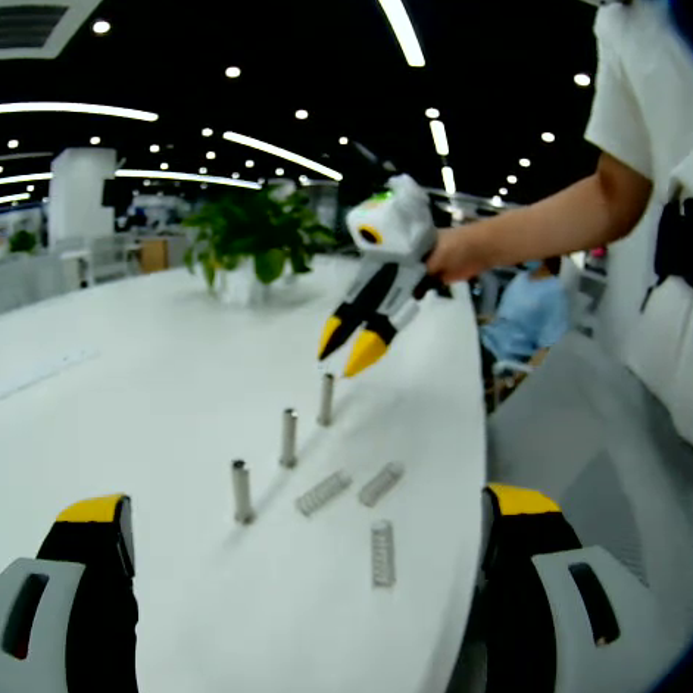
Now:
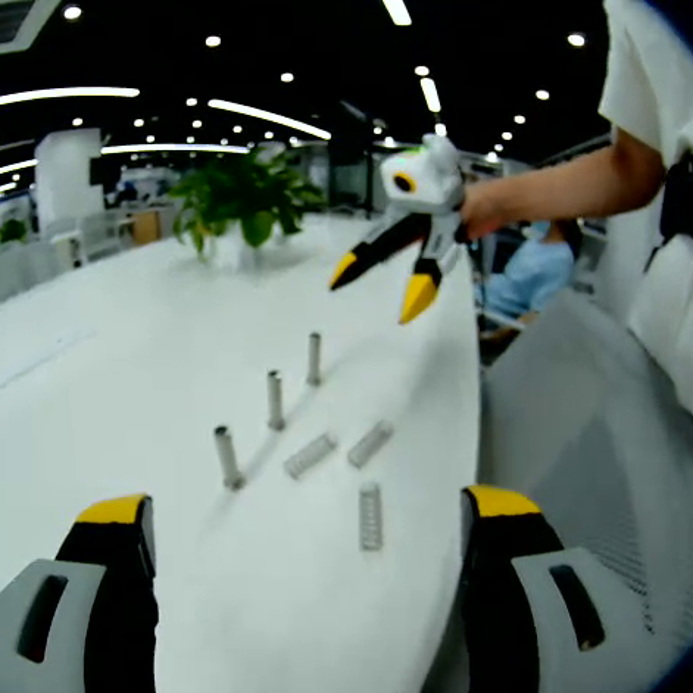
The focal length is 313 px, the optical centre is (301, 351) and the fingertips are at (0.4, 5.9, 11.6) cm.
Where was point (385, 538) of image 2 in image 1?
[396, 575]
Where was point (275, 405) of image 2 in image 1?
[289, 442]
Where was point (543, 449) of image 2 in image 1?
[548, 487]
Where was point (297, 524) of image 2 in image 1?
[309, 560]
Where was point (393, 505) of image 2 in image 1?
[404, 543]
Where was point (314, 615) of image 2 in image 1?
[325, 648]
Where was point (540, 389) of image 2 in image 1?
[545, 430]
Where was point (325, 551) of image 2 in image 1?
[336, 586]
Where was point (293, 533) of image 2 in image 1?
[305, 568]
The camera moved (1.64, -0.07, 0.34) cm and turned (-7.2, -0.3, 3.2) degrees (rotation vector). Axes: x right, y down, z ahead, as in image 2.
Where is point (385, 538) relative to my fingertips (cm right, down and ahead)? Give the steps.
Match in image 1: (396, 575)
Lens distortion: too large to triangulate
Estimated depth ≈ 18.1 cm
Right of the camera ≈ 5.7 cm
Down from the camera ≈ 12.8 cm
From the fingertips = (right, down, depth) - fingertips = (5.7, 12.8, 18.1) - (0.4, 5.9, 11.6) = (5.3, 6.9, 6.5) cm
Between the fingers? no
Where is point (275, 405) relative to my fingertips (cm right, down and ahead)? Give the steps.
Match in image 1: (289, 442)
Lens distortion: small
Corrected for the turn = (289, 442) rotated by (7.2, 0.3, -3.2) degrees = (295, 401)
Parallax in x = 295 - 275 = 20 px
Pixels from centre = 295 - 301 = -6 px
Depth = (focal length * move right - pixels from centre * move ahead) / parallax = (313 * 1.64 - (-6) * 0.34) / 20 = (513.32 - (-2.04)) / 20 = 515.36 / 20 = 25.8 cm
Right of the camera = (x - centre x) * depth / focal length = (275 - 301) * 25.8 / 313 = -2.1 cm
Down from the camera = (y - centre y) * depth / focal length = (405 - 351) * 25.8 / 313 = 4.5 cm
From the fingertips = (right, down, depth) - fingertips = (-2.1, 4.5, 25.8) - (0.4, 5.9, 11.6) = (-2.5, -1.4, 14.2) cm
Between the fingers? no
